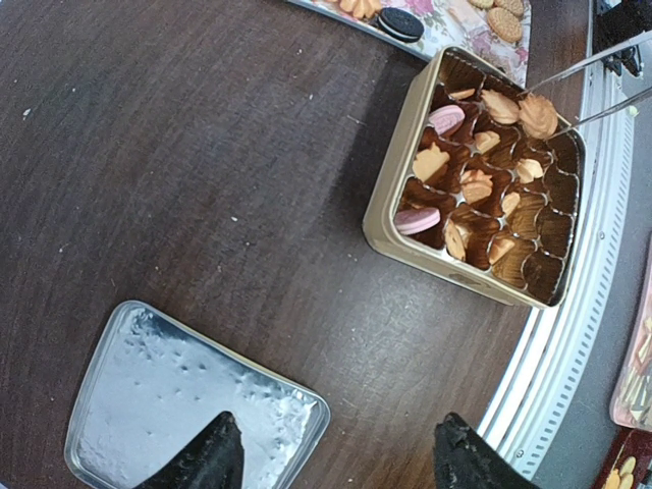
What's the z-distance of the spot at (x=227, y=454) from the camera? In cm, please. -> ~8.1 centimeters.
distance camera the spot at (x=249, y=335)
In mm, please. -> ~251 millimeters.
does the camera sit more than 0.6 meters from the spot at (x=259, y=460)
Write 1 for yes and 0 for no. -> 0
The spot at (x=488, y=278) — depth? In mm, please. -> ~234 millimeters.
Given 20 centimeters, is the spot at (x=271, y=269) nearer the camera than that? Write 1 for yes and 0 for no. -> 0
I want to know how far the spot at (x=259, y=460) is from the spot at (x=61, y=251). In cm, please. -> ~23.8 centimeters.
